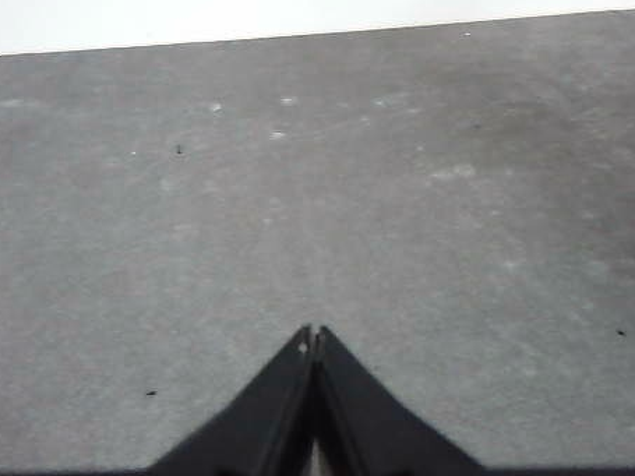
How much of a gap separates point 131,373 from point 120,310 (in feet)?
0.152

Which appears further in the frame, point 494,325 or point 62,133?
point 62,133

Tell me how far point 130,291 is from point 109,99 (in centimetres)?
28.1

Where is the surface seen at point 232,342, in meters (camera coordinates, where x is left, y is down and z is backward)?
(0.040, 0.049, -0.300)

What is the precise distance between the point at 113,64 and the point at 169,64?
0.187 ft

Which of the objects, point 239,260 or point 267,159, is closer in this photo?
point 239,260

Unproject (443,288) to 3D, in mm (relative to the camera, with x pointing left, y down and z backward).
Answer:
(-65, 26, -330)

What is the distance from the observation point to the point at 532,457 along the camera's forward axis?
24.5cm

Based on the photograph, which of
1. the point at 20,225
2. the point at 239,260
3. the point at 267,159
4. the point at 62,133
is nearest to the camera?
the point at 239,260

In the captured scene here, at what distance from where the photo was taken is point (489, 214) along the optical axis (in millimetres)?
389

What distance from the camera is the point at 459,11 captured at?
0.715 meters

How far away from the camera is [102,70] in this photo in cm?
61.8

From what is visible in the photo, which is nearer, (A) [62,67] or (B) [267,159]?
(B) [267,159]

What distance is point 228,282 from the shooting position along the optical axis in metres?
0.338

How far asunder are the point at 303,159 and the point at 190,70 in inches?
8.84

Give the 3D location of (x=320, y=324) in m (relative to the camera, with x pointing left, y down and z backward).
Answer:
(-0.001, 0.042, -0.309)

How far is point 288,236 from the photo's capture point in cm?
37.3

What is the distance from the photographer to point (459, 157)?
0.452 m

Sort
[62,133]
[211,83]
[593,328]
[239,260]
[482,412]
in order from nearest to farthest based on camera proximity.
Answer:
[482,412]
[593,328]
[239,260]
[62,133]
[211,83]

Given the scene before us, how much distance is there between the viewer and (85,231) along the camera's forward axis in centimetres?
38.2

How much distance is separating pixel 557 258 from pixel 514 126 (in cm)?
17.4

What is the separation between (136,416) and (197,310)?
0.223 ft

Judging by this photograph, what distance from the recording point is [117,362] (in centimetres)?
29.0
